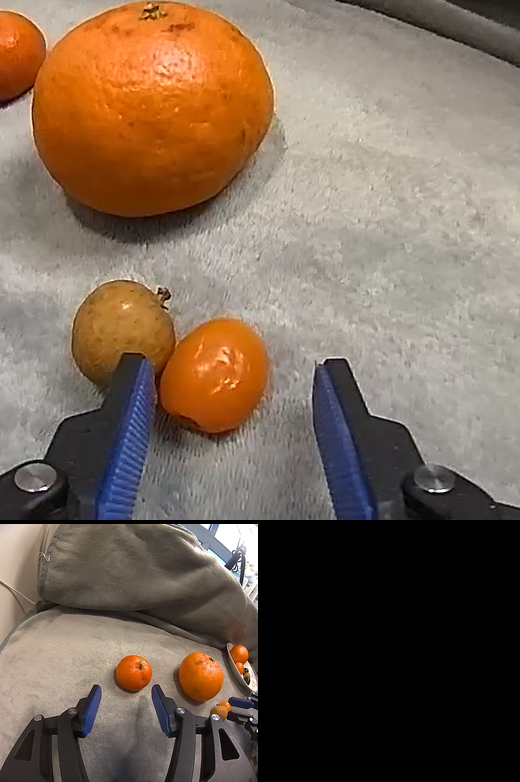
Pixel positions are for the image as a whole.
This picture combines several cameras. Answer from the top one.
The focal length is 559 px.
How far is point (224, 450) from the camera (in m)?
0.13
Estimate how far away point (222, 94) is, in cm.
14.8
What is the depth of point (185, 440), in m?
0.13
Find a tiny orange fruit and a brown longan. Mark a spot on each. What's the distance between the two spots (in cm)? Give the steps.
Tiny orange fruit: pixel (214, 374), depth ~ 12.3 cm
Brown longan: pixel (123, 331), depth ~ 12.9 cm
Offset in the image plane ~ 2.4 cm
Depth offset = 12.9 - 12.3 = 0.6 cm
Straight-line distance = sqrt(offset in the image plane**2 + depth offset**2) = sqrt(2.4**2 + 0.6**2) = 2.5 cm
